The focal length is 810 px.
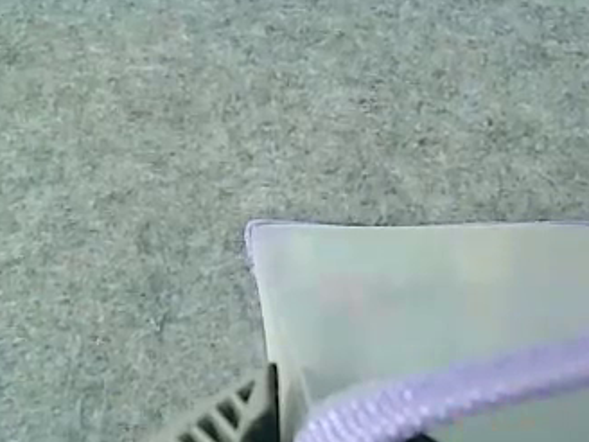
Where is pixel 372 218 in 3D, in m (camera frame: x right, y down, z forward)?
(0.030, -0.001, 0.309)

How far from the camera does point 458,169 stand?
0.318m

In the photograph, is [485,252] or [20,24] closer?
[485,252]

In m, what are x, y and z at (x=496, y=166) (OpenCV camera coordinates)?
(0.080, -0.022, 0.318)

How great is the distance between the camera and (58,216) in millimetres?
314

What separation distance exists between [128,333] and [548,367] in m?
0.207

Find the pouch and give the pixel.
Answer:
(528,349)

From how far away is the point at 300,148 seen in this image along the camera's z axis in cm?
32.5

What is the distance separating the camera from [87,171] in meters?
0.322

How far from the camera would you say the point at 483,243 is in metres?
0.288

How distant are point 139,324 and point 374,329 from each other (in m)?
0.086

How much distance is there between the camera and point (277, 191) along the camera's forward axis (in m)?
0.316

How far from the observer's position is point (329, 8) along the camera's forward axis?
35.6cm

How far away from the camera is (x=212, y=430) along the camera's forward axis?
0.120 meters

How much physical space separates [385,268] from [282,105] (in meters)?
0.092

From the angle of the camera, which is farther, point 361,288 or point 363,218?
point 363,218

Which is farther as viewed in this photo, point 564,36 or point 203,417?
point 564,36

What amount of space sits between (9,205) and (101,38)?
84mm
